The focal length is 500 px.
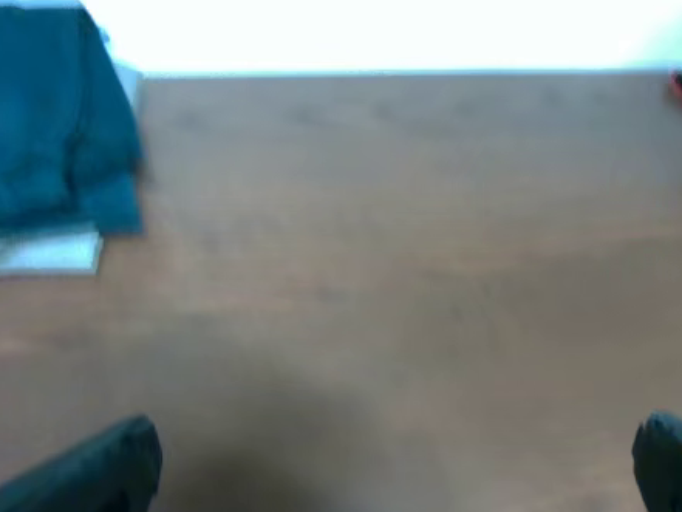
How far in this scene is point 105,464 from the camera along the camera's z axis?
3.24 inches

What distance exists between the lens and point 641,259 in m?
0.418

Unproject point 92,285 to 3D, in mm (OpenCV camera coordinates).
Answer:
(-162, 19, 348)

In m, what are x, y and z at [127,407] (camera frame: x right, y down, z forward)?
(-0.116, 0.083, 0.289)

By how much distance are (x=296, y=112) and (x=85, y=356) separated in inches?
12.73

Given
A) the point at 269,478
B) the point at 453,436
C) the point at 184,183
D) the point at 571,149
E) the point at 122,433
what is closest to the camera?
the point at 122,433

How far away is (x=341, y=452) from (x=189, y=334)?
12.2cm

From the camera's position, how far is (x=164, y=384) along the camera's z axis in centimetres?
30.1

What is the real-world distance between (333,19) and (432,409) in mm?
457

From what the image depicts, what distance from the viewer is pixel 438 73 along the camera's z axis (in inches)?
25.25

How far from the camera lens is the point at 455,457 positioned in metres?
0.279

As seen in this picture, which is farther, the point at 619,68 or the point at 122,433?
the point at 619,68

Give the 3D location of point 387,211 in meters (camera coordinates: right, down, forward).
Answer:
(0.041, -0.039, 0.434)

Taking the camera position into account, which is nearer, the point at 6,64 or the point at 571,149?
the point at 6,64

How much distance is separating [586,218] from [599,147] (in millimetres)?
148

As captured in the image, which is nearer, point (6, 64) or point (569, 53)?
point (6, 64)

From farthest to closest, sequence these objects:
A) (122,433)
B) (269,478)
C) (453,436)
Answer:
(453,436), (269,478), (122,433)

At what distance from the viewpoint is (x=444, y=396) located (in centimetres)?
30.6

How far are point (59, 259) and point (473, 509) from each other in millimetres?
297

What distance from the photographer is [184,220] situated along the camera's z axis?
402 mm

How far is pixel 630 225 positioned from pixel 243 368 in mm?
377

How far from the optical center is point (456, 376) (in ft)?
1.041

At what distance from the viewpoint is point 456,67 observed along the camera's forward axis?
2.156 feet
